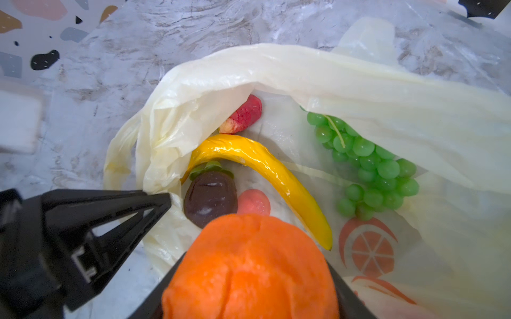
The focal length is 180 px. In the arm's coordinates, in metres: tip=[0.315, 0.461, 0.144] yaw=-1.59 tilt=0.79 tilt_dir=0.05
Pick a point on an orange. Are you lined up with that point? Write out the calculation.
Orange: pixel (252, 270)
Where the gripper would land if lowered vertically: (253, 260)
Gap right in the image ≈ 0.003 m
Gap up in the image ≈ 0.004 m
Image right, in the arm's axes = (cos(yaw), sin(yaw)) = (cos(-1.59), sin(-1.59)) = (-0.019, -1.000)
Image up, in the arm's axes = (-sin(yaw), cos(yaw)) = (1.000, -0.019)
Move = gap right × image right + gap up × image up = 0.003 × (-0.019, -1.000) + 0.004 × (1.000, -0.019) = (0.004, -0.003) m
Target = tip + move = (0.315, 0.461) + (0.004, -0.003) = (0.319, 0.458) m
Length of the move = √(0.004² + (-0.003)²) = 0.005 m
Lined up (within 0.02 m)? 0.005 < 0.02, so yes
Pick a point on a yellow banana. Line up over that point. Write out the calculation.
Yellow banana: pixel (237, 148)
Where the gripper would land if lowered vertically: (253, 260)
Gap right in the image ≈ -0.024 m
Gap up in the image ≈ 0.093 m
Image right, in the arm's axes = (cos(yaw), sin(yaw)) = (cos(-1.59), sin(-1.59)) = (-0.019, -1.000)
Image up, in the arm's axes = (-sin(yaw), cos(yaw)) = (1.000, -0.019)
Move = gap right × image right + gap up × image up = -0.024 × (-0.019, -1.000) + 0.093 × (1.000, -0.019) = (0.093, 0.022) m
Target = tip + move = (0.315, 0.461) + (0.093, 0.022) = (0.408, 0.483) m
Length of the move = √(0.093² + 0.022²) = 0.096 m
Already lined up (within 0.02 m)? 0.096 ≥ 0.02, so no
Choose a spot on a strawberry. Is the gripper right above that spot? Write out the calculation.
Strawberry: pixel (243, 117)
Where the gripper would land if lowered vertically: (253, 260)
Gap right in the image ≈ -0.016 m
Gap up in the image ≈ 0.130 m
Image right, in the arm's axes = (cos(yaw), sin(yaw)) = (cos(-1.59), sin(-1.59)) = (-0.019, -1.000)
Image up, in the arm's axes = (-sin(yaw), cos(yaw)) = (1.000, -0.019)
Move = gap right × image right + gap up × image up = -0.016 × (-0.019, -1.000) + 0.130 × (1.000, -0.019) = (0.130, 0.014) m
Target = tip + move = (0.315, 0.461) + (0.130, 0.014) = (0.445, 0.475) m
Length of the move = √(0.130² + 0.014²) = 0.131 m
Lined up (within 0.02 m)? 0.131 ≥ 0.02, so no
